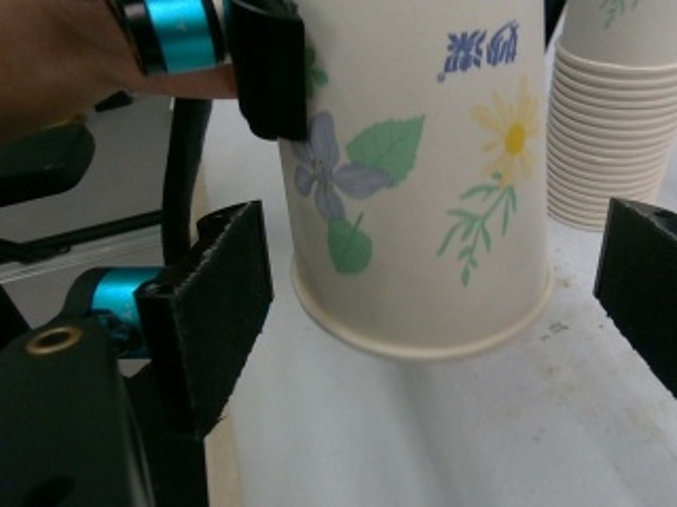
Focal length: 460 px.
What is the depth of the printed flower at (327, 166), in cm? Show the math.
Actual size ≈ 1.6 cm
Opposite edges: (303, 141), (358, 198)
Size in the image = √((358 − 303)² + (198 − 141)²) = 79 px
Depth = focal length × actual size ÷ size in the image = 460 × 1.6 ÷ 79 = 9.3 cm
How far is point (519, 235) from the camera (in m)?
0.10
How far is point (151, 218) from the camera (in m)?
1.41
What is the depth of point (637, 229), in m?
0.10
